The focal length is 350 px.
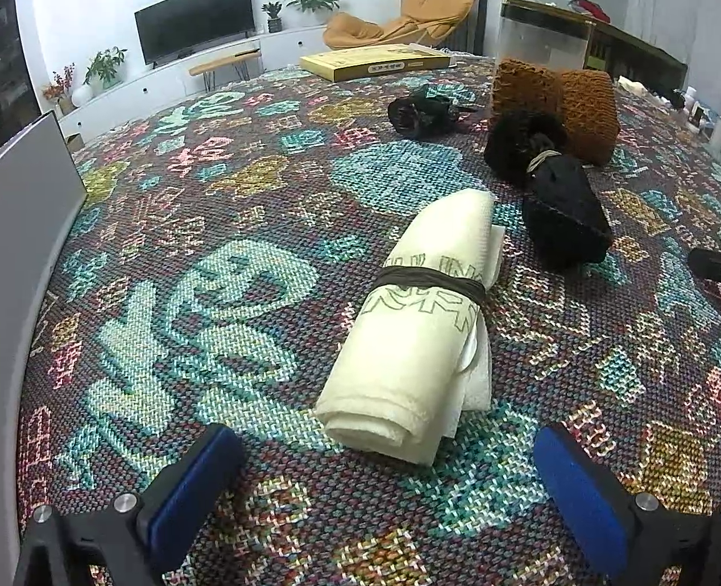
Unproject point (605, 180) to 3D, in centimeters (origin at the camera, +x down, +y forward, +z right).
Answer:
(-9.1, 20.8, 18.2)

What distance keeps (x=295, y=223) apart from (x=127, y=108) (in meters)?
2.801

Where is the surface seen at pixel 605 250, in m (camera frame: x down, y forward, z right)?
(-0.021, 0.123, 0.104)

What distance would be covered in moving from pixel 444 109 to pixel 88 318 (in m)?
0.273

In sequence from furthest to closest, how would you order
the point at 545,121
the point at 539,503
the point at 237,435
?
the point at 545,121 → the point at 237,435 → the point at 539,503

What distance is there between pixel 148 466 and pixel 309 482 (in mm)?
62

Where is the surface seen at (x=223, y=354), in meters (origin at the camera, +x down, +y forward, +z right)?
(0.023, 0.129, -0.054)

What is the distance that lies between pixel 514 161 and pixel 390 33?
1.752 meters

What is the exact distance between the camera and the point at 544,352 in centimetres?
12.0

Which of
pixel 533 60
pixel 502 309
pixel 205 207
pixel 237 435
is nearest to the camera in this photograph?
pixel 237 435

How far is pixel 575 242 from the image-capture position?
0.425 feet

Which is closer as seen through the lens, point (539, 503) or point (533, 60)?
point (539, 503)

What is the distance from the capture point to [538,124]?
0.537 feet

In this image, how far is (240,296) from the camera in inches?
5.83

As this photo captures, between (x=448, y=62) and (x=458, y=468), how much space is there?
0.505 meters

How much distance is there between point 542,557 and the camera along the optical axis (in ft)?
0.236

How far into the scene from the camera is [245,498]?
0.093 meters

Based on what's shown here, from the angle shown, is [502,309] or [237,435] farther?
[502,309]

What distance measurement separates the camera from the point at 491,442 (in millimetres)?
100

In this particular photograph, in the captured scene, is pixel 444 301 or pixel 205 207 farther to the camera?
pixel 205 207

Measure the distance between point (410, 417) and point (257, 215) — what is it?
148 mm

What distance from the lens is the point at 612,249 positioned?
157 mm

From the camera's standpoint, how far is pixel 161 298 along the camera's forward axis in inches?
5.99
